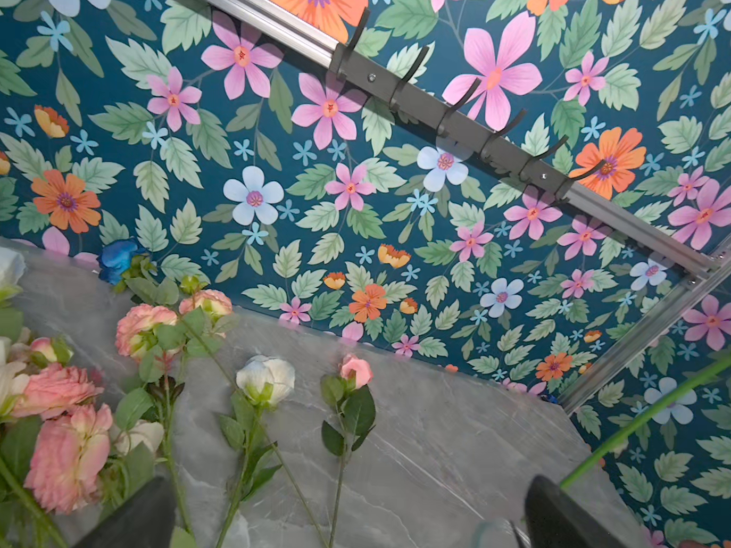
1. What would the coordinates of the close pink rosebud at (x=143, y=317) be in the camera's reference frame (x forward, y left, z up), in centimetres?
(43.7, 25.9, -2.9)
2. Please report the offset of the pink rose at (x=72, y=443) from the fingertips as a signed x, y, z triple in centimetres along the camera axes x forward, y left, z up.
(18.7, 22.4, -6.2)
